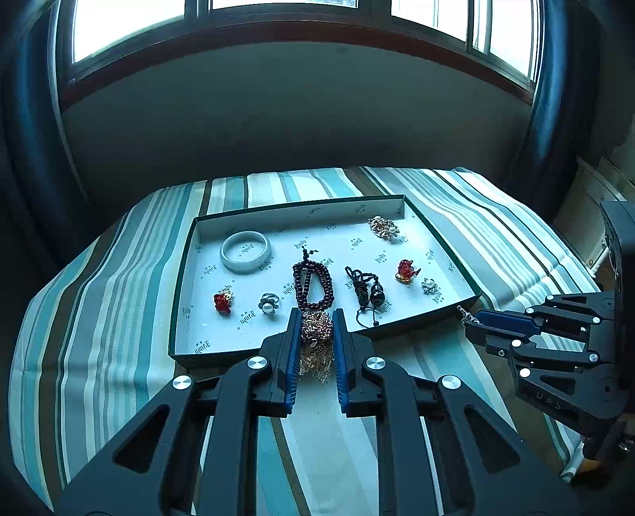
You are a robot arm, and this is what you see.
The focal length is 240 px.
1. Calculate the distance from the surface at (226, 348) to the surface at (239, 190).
345 mm.
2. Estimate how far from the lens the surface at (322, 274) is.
286 mm.
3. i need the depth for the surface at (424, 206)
453 mm.
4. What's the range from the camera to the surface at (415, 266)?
311 mm.
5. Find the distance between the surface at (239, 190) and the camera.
472 mm.
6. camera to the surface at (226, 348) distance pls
223 mm.
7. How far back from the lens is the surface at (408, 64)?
585 mm.
